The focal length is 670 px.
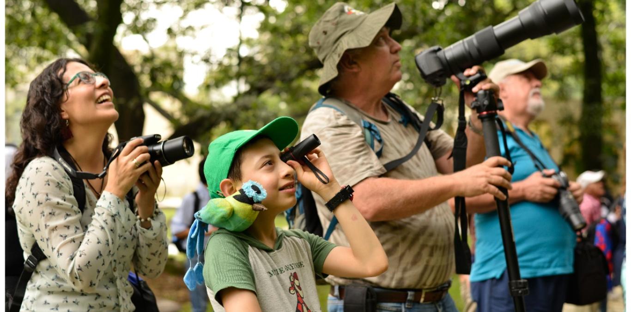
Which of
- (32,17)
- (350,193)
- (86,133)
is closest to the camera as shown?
(350,193)

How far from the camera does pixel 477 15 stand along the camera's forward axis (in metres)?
7.50

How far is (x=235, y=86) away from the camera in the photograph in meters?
8.29

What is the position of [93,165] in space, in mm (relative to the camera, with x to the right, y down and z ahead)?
(-885, 38, 2682)

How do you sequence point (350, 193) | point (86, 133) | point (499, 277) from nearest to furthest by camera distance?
point (350, 193) → point (86, 133) → point (499, 277)

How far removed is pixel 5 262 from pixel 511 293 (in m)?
1.92

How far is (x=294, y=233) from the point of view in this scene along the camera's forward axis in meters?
2.22

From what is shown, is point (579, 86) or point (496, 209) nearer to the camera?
point (496, 209)

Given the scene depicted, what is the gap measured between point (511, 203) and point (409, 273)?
107 centimetres

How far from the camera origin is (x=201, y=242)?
199 cm

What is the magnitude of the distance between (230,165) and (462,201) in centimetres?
123

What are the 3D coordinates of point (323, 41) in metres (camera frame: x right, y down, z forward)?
(0.04, -0.53, 3.10)

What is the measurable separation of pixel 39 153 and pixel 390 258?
1425mm

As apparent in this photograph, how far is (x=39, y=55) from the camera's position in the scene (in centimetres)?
794

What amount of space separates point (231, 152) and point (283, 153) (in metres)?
0.18

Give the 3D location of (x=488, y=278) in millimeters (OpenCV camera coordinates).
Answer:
(898, 635, 3482)

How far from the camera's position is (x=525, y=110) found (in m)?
4.07

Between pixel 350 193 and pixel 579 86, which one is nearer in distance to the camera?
pixel 350 193

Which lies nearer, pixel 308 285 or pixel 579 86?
pixel 308 285

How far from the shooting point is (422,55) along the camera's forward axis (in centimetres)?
295

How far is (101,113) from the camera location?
2.60 m

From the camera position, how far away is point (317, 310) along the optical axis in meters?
2.05

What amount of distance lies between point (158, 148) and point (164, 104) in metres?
11.7
